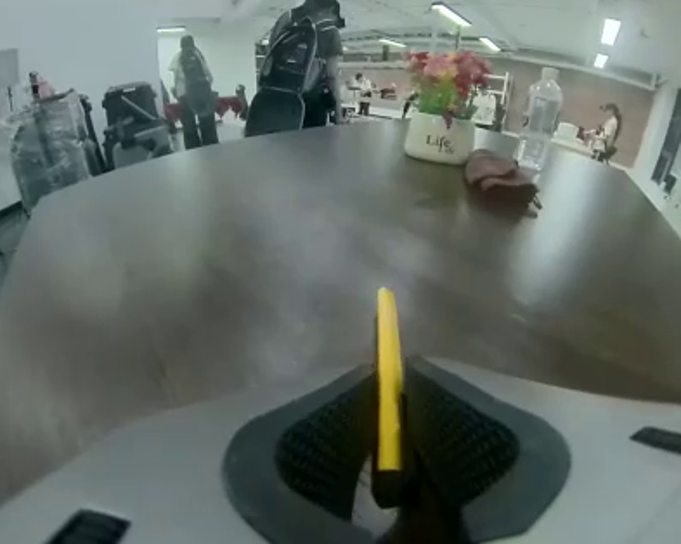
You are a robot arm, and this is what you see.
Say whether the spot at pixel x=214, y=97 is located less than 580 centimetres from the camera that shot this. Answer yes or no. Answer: yes
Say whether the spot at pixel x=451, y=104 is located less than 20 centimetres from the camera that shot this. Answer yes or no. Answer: no
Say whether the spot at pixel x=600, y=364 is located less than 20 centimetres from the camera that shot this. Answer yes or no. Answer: yes
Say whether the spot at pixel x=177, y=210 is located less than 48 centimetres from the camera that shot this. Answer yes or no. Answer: yes
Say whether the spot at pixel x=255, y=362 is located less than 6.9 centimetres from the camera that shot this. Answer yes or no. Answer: no
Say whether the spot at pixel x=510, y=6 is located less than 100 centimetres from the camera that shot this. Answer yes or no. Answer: no
